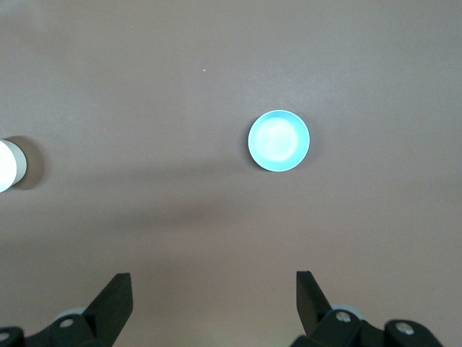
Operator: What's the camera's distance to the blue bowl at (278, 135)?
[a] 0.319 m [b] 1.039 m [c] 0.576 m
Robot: [c]
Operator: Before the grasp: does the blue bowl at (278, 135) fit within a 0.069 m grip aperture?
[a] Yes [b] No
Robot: [b]
